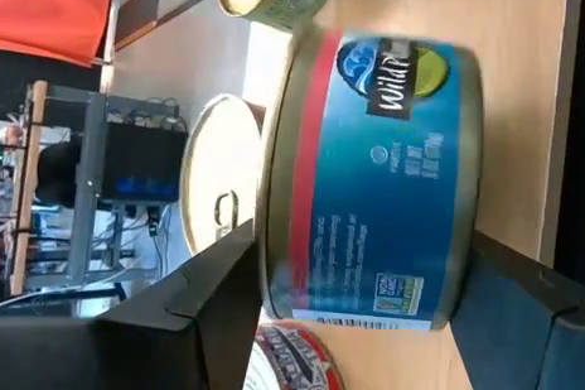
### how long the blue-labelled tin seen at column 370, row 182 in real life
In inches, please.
2.6 inches.

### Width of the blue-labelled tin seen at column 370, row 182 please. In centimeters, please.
4.0 centimeters.

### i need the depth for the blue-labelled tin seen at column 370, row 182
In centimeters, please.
7.8 centimeters.

